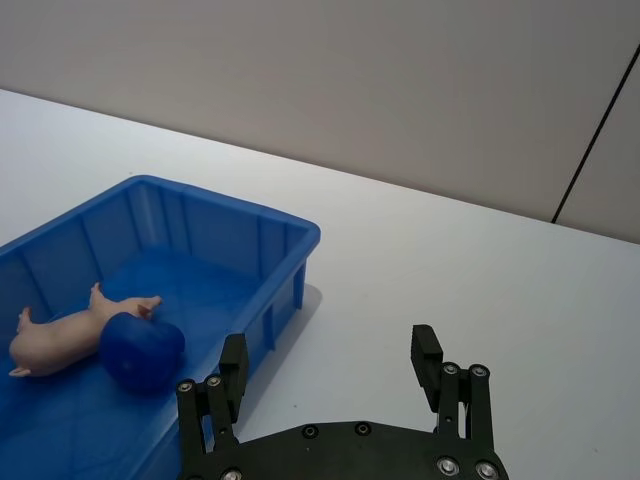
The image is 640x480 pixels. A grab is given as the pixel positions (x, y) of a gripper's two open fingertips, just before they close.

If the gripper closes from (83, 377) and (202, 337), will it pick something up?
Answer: Yes

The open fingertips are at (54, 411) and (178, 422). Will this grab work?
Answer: No

